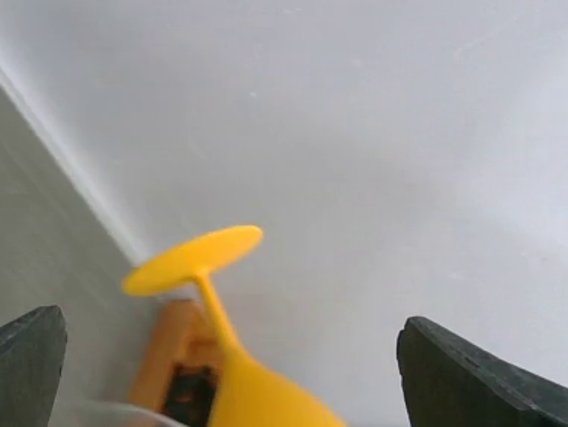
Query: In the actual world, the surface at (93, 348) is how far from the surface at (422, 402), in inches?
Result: Estimated: 23 inches.
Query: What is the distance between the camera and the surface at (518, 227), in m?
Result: I'd estimate 0.62 metres.
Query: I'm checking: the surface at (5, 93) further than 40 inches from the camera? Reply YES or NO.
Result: NO
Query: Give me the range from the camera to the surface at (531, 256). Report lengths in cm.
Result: 64 centimetres, roughly.
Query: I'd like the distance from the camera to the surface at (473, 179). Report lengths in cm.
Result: The surface at (473, 179) sits about 59 centimetres away.
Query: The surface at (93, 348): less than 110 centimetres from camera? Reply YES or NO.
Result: YES
